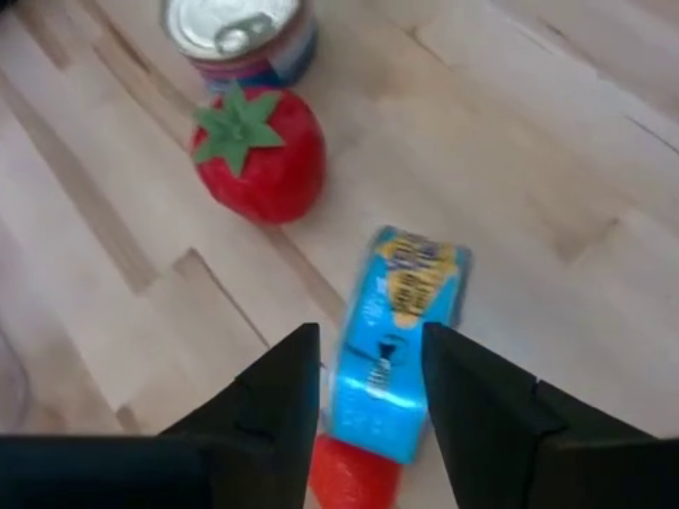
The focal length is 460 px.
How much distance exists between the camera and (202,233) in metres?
0.260

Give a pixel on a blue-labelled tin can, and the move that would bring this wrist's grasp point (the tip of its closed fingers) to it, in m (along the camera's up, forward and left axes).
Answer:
(392,340), offset (-0.006, 0.029, -0.008)

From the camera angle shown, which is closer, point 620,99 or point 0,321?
point 620,99

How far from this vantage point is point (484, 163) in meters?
0.238

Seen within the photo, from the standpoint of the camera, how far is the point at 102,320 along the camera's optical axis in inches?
10.11

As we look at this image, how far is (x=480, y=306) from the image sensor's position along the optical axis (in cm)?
21.7

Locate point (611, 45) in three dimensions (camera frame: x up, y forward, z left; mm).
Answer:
(110, 242, -144)

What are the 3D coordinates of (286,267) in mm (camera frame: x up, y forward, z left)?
(-7, 243, 28)

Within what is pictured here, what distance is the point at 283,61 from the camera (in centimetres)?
25.8

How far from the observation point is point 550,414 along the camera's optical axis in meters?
0.064

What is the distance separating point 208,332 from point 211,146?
9.8 centimetres

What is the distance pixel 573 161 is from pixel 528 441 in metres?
0.204

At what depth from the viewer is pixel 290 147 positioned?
202 millimetres

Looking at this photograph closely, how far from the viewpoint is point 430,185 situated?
240mm

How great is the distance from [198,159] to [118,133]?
0.124 m

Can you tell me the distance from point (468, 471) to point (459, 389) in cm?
1.4

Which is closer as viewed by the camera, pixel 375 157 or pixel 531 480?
pixel 531 480

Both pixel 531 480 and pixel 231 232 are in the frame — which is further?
pixel 231 232
